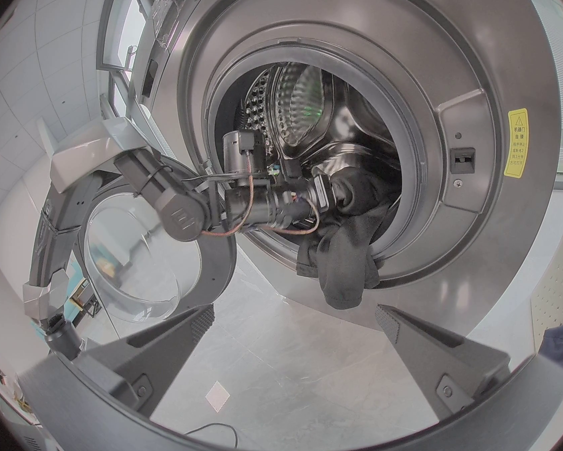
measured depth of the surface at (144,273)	0.352 metres.
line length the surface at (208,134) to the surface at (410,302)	0.440 metres.
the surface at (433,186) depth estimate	0.123 metres.
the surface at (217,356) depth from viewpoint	0.557 metres.
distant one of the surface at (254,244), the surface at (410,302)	The surface at (254,244).
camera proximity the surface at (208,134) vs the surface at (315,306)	The surface at (208,134).
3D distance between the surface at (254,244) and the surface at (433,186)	0.378 metres.
